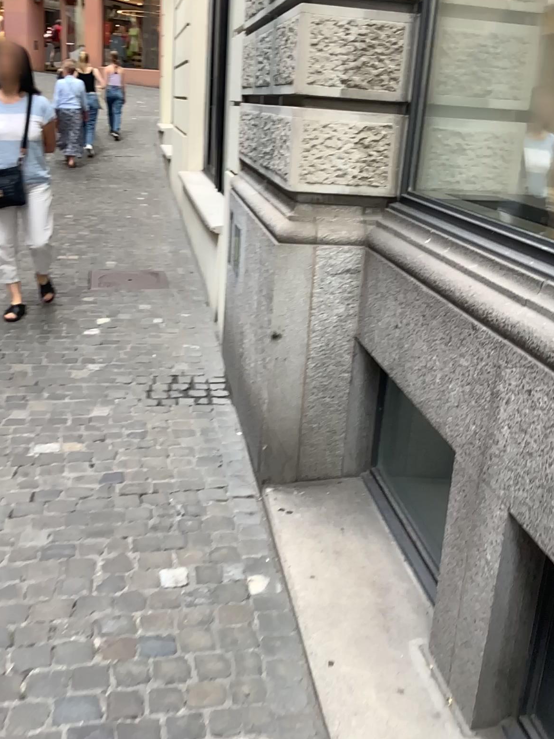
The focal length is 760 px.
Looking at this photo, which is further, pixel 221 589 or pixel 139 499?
pixel 139 499

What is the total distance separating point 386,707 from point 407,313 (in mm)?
1052

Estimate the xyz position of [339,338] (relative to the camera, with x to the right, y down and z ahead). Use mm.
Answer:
(230, -114, 2790)

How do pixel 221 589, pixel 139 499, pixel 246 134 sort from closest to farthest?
pixel 221 589 → pixel 139 499 → pixel 246 134

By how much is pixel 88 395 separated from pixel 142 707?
7.10ft

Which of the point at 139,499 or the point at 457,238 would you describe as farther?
the point at 139,499

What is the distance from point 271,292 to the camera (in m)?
2.84

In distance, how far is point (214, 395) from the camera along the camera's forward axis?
3986 millimetres

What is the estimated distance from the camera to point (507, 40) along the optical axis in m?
2.61

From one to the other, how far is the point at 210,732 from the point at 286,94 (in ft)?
6.36

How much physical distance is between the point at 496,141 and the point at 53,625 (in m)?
2.16

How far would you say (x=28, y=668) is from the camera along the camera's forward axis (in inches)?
78.6

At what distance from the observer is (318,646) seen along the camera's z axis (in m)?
2.10

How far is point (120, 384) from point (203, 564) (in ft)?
5.67

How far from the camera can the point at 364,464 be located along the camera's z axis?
9.91 feet

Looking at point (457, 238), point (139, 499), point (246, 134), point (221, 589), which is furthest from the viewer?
point (246, 134)

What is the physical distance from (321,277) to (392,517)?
0.86 metres

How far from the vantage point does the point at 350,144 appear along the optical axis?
102 inches

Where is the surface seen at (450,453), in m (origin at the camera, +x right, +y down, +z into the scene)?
(0.54, 0.26, 2.39)

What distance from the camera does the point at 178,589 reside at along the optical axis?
2.34 meters

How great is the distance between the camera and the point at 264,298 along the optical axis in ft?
9.91

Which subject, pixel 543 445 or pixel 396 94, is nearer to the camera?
pixel 543 445

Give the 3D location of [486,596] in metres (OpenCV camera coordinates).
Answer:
(0.48, 0.51, 1.75)
